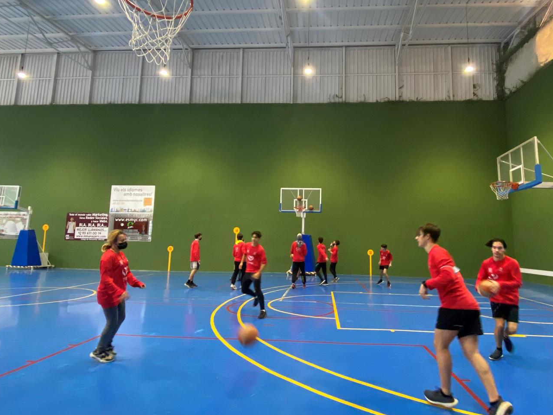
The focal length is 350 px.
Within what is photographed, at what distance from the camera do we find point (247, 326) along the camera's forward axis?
607 centimetres

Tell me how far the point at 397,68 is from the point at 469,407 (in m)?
18.4

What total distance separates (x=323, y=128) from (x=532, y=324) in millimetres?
13811

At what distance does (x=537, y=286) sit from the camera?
14.2 m

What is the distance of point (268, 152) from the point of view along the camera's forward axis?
761 inches

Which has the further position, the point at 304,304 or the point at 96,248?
the point at 96,248

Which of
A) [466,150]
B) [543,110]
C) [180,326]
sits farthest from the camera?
[466,150]

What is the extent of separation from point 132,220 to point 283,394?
58.3 feet

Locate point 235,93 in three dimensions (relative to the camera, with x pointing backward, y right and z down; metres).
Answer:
(-19.93, -2.30, -6.56)

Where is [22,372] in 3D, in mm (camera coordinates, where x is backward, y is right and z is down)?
(-4679, -3137, 2049)

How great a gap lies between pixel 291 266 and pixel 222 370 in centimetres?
1422

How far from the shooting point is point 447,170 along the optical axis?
17.7 m

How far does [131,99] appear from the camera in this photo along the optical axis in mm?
20670

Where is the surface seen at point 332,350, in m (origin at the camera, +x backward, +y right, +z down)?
(-5.60, 0.92, 2.27)

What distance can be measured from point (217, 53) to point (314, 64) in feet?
18.5

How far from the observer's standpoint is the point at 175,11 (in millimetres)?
16841

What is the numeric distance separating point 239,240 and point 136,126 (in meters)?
12.5

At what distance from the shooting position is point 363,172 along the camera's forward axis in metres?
18.5

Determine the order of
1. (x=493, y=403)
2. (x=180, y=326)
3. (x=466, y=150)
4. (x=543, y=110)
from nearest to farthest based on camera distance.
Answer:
(x=493, y=403)
(x=180, y=326)
(x=543, y=110)
(x=466, y=150)

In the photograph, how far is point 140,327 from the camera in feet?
23.2

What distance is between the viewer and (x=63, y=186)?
20.6m

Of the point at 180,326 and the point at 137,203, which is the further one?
the point at 137,203

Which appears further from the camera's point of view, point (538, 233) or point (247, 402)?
point (538, 233)
